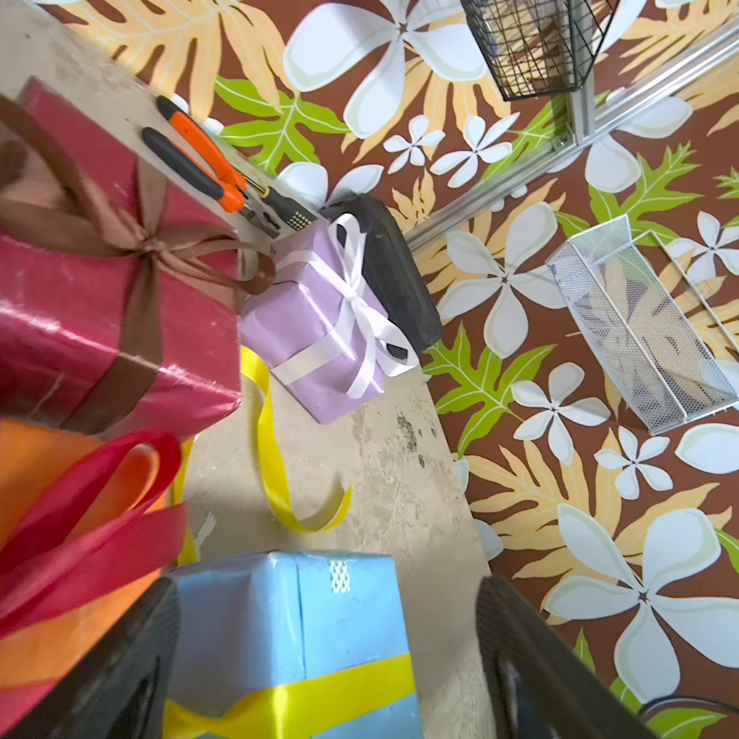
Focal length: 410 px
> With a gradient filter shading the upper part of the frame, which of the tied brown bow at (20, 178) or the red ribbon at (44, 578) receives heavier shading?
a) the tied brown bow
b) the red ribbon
a
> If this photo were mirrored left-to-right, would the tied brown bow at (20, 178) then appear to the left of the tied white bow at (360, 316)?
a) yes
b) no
b
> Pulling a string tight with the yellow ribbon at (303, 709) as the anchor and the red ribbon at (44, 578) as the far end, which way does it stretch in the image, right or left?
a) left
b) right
a
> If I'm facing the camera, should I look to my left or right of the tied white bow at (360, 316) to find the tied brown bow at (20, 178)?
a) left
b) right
b
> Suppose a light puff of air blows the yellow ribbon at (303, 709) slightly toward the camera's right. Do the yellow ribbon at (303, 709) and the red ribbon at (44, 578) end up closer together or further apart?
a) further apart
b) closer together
a
